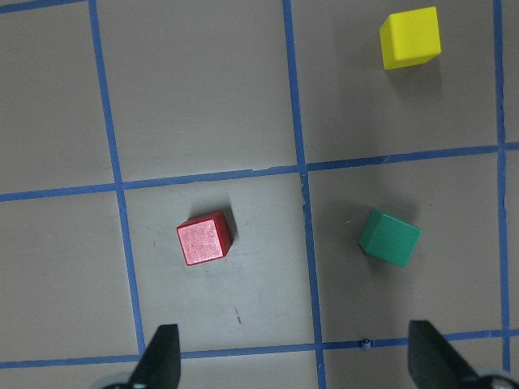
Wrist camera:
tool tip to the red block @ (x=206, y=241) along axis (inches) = 11.0
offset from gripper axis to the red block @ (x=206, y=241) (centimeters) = 8.0 to the left and 2.7 down
